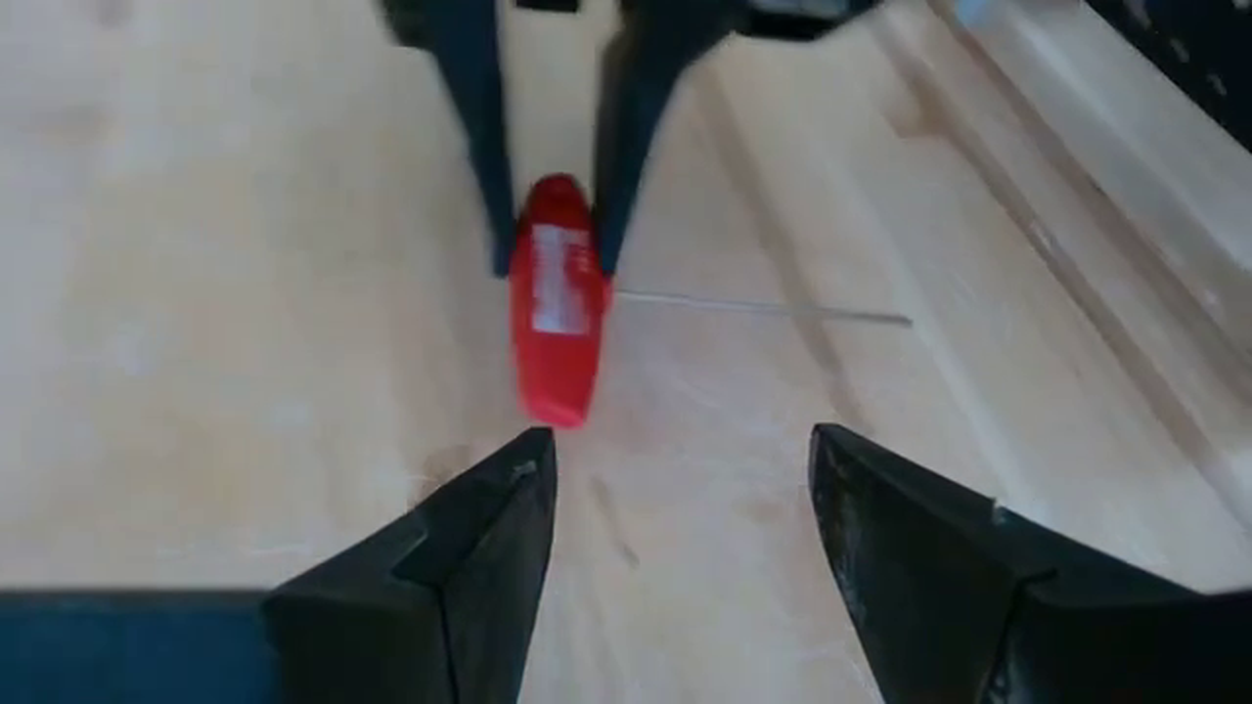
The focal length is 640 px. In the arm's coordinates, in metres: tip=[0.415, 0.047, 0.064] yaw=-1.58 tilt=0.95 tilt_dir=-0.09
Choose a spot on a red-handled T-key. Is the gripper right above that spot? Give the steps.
Red-handled T-key: pixel (558, 284)
Spot straight below the gripper: (631, 569)
Error right in the image ≈ -0.025 m
Error up in the image ≈ 0.062 m
Image right, in the arm's axes = (cos(yaw), sin(yaw)) = (cos(-1.58), sin(-1.58)) = (-0.009, -1.000)
Image up, in the arm's axes = (-sin(yaw), cos(yaw)) = (1.000, -0.009)
Move = error right × image right + error up × image up = -0.025 × (-0.009, -1.000) + 0.062 × (1.000, -0.009) = (0.062, 0.024) m
New position = tip + move = (0.415, 0.047) + (0.062, 0.024) = (0.477, 0.071) m
Length of the move = √(0.062² + 0.024²) = 0.066 m
Lined up (within 0.02 m)? 0.066 ≥ 0.02, so no
